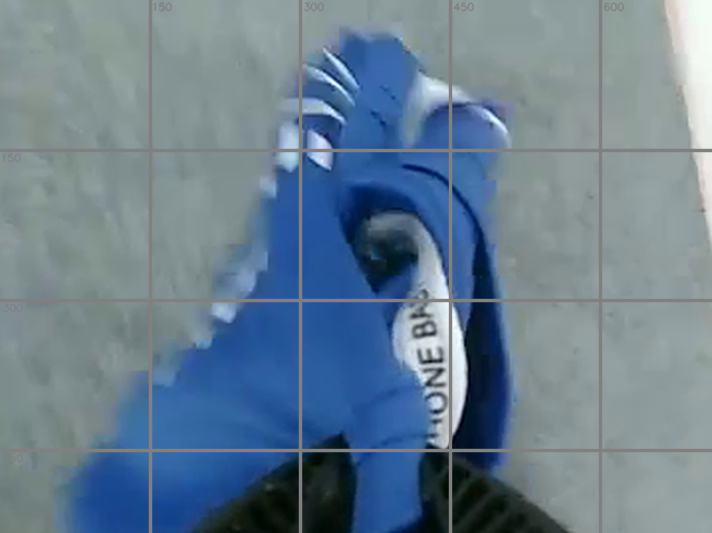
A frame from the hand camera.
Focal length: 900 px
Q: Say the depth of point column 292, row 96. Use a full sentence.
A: Point column 292, row 96 sits 397 mm from the camera.
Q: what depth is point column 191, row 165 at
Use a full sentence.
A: In this image, the depth of point column 191, row 165 is roughly 373 mm.
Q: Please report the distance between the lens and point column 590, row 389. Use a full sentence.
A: Point column 590, row 389 sits 431 mm from the camera.
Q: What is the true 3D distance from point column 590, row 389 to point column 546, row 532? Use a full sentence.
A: The vector from point column 590, row 389 to point column 546, row 532 has a length of 339 mm.
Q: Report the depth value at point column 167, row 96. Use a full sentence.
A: Along the camera's viewing axis, point column 167, row 96 is 376 mm out.
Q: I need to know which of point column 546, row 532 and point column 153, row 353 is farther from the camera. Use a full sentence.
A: Of point column 546, row 532 and point column 153, row 353, the one sitting further away is point column 153, row 353.
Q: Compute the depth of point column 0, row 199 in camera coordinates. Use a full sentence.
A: Point column 0, row 199 has a depth from the camera of 344 mm.
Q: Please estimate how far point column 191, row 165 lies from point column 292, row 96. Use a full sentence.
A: A straight line from point column 191, row 165 to point column 292, row 96 would be 56 mm long.
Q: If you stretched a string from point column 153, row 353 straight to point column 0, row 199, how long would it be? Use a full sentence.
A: Point column 153, row 353 and point column 0, row 199 sit about 77 mm from each other.
